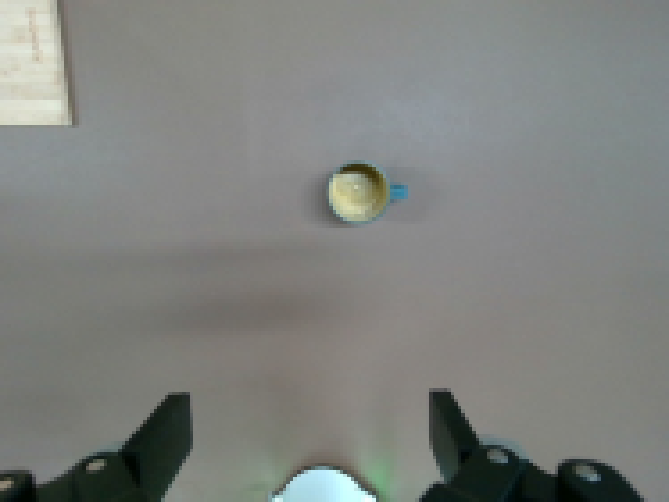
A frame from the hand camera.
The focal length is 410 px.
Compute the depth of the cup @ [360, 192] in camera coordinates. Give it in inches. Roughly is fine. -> 24
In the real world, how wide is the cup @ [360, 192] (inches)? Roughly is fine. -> 4
